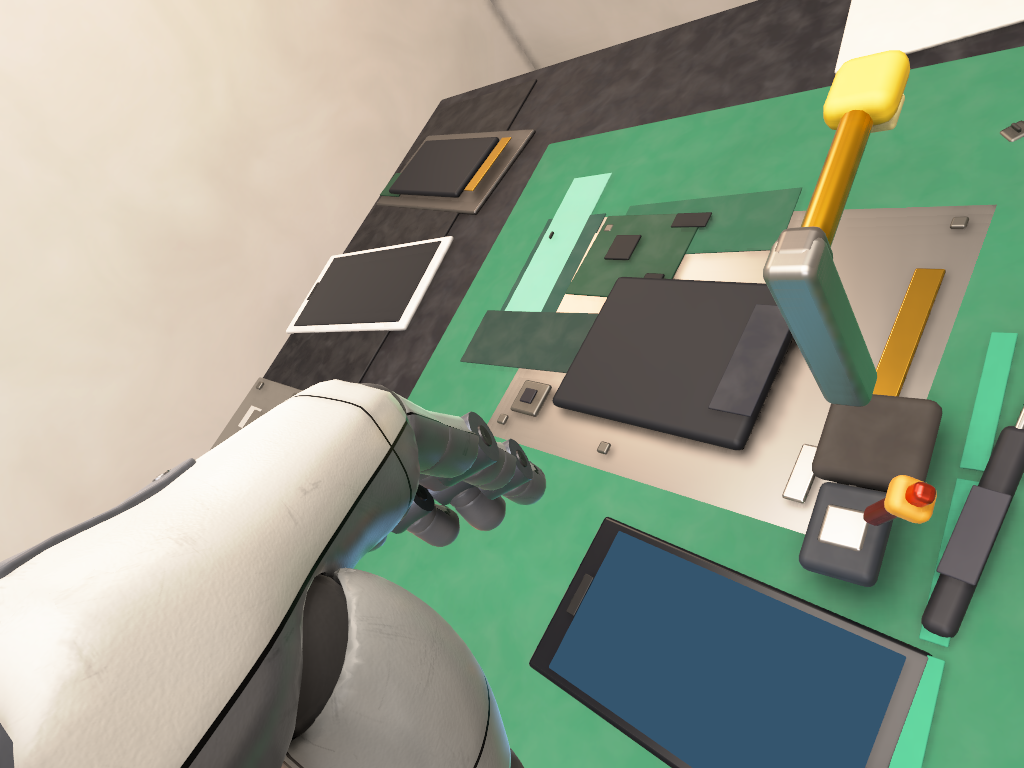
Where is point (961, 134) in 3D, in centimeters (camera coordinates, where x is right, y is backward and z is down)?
(50.4, -75.0, -27.9)

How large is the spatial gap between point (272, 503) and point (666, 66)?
1.281m

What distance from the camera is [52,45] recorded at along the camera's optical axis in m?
1.548

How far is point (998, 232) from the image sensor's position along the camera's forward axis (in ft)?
2.175

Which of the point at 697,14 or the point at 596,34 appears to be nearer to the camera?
the point at 697,14

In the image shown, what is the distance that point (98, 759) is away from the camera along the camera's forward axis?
0.062 m

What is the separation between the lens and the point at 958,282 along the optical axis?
2.162 ft

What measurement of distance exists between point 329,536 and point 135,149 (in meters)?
1.938

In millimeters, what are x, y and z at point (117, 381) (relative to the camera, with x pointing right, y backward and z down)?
(-1008, -1710, -6)

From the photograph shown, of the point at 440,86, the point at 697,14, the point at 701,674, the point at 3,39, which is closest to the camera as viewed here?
the point at 701,674

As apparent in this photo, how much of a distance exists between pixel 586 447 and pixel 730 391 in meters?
0.188

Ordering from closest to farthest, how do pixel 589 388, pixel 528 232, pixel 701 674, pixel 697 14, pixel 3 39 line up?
pixel 701 674, pixel 589 388, pixel 528 232, pixel 3 39, pixel 697 14

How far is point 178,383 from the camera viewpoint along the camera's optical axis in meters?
1.816

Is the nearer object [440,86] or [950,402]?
[950,402]

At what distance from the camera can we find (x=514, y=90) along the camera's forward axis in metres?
1.490

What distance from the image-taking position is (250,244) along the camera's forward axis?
192.0cm

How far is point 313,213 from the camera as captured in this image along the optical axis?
2050 millimetres

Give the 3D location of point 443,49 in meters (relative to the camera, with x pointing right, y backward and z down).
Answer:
(-0.239, -2.339, -1.169)

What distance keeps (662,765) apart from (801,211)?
63.6 cm

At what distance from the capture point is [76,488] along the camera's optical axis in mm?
1668

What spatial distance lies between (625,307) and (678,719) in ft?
1.624

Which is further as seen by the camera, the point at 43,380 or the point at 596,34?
the point at 596,34

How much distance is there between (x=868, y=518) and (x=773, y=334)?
0.899 feet
